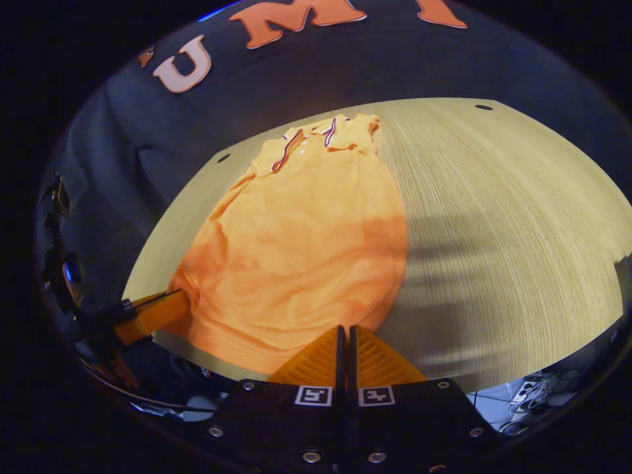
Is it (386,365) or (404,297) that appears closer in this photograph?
(386,365)

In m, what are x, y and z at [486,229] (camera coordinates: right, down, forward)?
(0.156, -0.009, 0.149)

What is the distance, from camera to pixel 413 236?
178mm

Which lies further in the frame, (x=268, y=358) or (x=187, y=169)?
(x=187, y=169)

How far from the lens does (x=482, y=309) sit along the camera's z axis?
111 mm

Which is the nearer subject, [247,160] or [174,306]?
[174,306]

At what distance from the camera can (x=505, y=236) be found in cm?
13.5

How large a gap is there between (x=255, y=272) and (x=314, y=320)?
9.4 centimetres

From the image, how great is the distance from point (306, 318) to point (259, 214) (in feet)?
0.59

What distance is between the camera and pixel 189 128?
0.61 meters

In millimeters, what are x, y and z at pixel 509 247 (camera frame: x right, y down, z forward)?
(167, 10, 127)

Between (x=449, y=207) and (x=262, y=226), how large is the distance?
220 mm

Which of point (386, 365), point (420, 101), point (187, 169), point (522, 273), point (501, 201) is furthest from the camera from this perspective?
point (187, 169)

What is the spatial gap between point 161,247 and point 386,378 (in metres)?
0.49

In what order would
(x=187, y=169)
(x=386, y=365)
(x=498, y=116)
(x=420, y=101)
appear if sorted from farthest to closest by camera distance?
(x=187, y=169)
(x=420, y=101)
(x=498, y=116)
(x=386, y=365)

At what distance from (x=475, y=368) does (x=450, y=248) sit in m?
0.12

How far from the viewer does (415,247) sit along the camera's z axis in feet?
0.56

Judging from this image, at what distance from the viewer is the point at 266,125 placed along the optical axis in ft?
2.17

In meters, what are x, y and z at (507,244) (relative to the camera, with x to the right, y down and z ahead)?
(0.168, 0.006, 0.130)

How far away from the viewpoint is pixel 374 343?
0.360 ft

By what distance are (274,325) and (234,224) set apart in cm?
18.5

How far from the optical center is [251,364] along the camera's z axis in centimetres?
14.7

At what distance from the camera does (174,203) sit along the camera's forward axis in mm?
545
